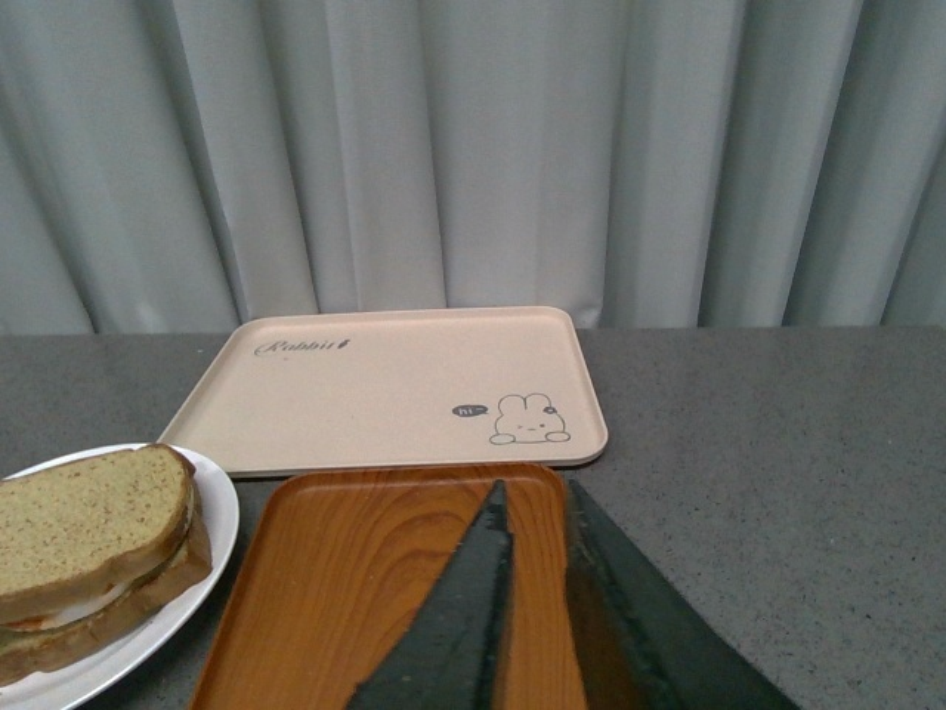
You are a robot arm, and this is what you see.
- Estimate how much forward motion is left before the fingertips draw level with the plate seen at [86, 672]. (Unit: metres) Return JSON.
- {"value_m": 0.114}
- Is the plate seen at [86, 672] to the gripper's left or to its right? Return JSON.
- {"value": "left"}
